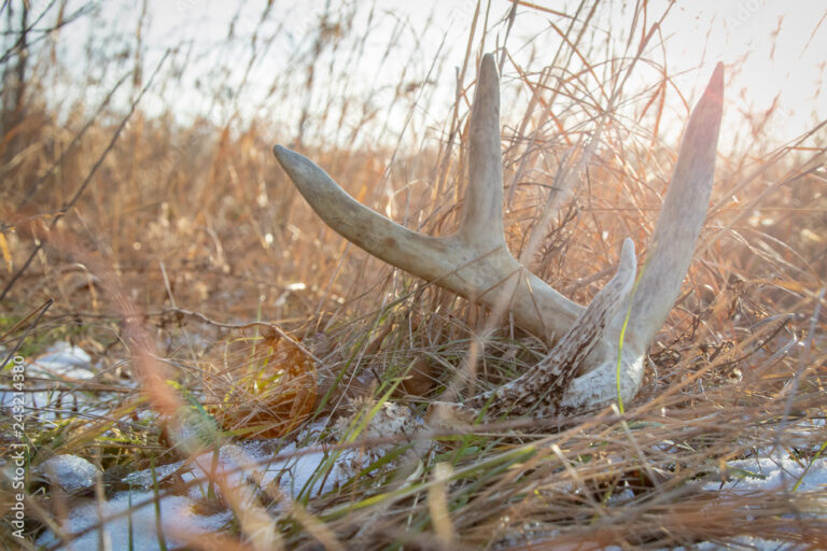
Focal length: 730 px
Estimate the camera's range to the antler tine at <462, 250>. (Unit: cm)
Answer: 56.3 centimetres
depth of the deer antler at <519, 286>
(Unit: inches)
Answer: 22.4 inches
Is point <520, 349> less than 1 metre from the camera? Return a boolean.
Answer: True
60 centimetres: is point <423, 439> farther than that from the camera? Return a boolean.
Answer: False
